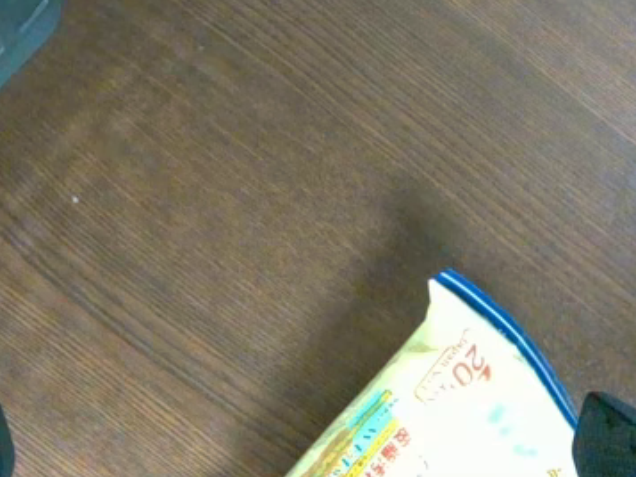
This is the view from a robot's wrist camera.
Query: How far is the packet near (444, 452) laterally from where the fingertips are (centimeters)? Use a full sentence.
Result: Taken left-right from the claw, the packet near (444, 452) is located 6.8 centimeters to the right.
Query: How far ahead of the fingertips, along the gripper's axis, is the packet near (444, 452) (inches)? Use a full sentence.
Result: Looking down the gripper's axis, the fingertips are behind the packet near (444, 452) by 4.8 inches.
